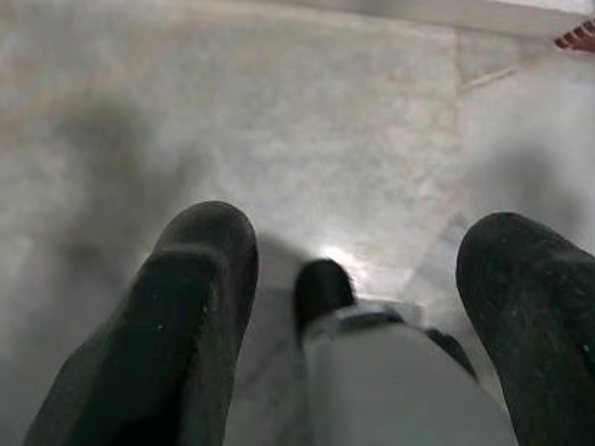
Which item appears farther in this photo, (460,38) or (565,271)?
(460,38)

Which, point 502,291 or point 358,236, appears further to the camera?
point 358,236

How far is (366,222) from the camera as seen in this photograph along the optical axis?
2.147ft

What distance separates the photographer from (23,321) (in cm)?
62.5

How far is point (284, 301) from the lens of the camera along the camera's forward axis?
2.129 feet

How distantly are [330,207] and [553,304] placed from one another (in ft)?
1.901

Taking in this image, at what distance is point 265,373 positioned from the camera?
0.648 metres

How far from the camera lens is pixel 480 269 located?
0.309ft

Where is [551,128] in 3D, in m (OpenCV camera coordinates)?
(0.296, -0.110, 0.666)

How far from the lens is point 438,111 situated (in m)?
0.657

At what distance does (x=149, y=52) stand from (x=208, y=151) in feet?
0.404

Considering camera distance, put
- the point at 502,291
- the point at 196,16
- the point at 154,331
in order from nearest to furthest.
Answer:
the point at 154,331 → the point at 502,291 → the point at 196,16

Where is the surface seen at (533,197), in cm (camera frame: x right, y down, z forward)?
(27.4, -2.9, 66.8)

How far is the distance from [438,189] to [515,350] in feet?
1.952

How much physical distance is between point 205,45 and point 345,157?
0.195 metres

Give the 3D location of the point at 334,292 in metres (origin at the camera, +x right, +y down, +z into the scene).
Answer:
(0.040, 0.072, 0.611)

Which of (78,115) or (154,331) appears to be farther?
(78,115)

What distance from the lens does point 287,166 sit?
644 mm

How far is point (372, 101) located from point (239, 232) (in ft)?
1.898

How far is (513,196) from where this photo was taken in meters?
0.668

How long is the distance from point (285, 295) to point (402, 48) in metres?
0.306

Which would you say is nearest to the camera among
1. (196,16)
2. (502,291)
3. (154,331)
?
(154,331)

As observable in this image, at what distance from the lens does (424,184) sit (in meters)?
0.659
